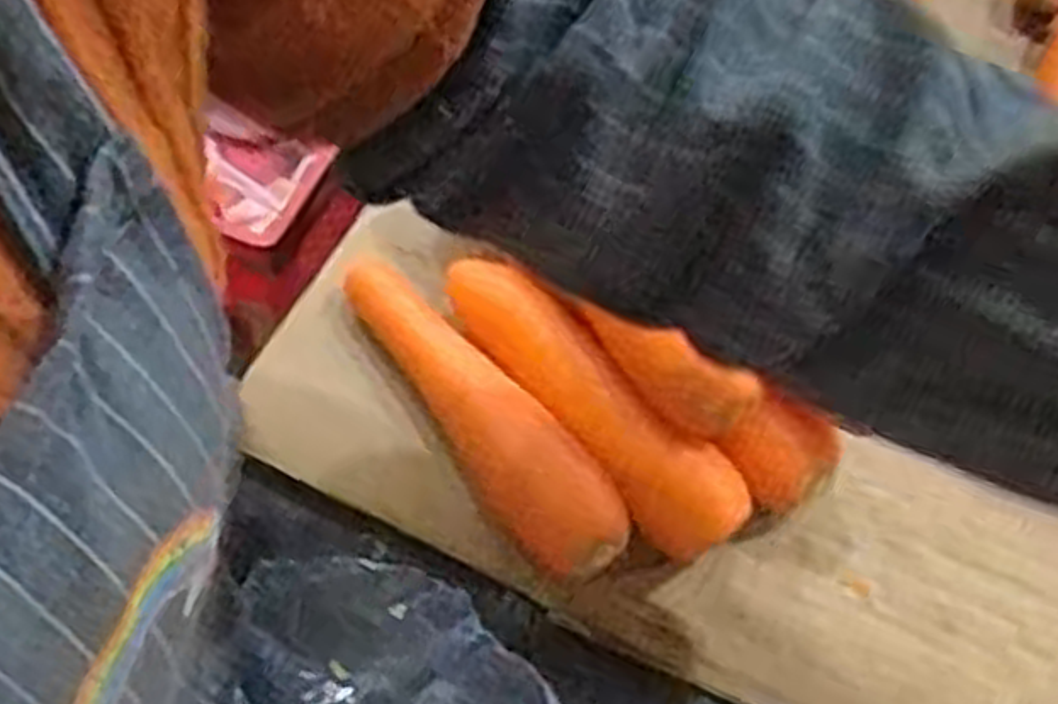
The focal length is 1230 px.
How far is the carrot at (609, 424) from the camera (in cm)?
48.2
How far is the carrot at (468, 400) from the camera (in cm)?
47.7
